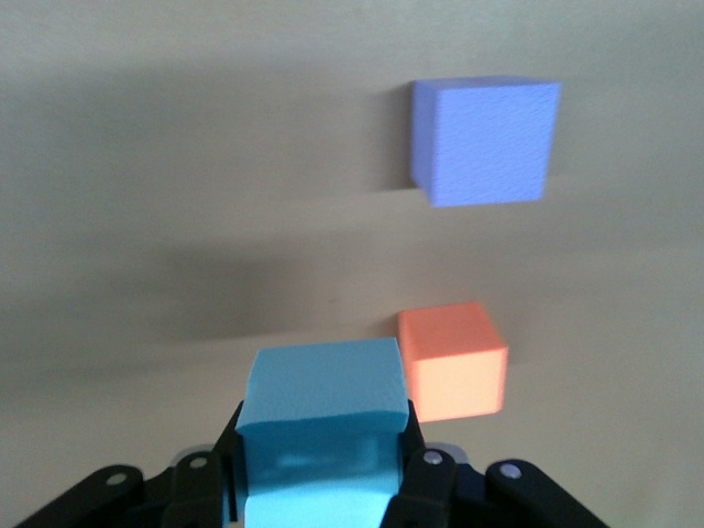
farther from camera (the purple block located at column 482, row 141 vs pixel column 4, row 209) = pixel column 4, row 209
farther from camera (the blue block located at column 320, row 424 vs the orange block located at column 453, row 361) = orange block
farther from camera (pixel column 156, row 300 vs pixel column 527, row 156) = pixel column 156, row 300
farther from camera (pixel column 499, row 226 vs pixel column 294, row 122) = pixel column 499, row 226
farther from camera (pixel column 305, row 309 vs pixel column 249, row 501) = pixel column 305, row 309
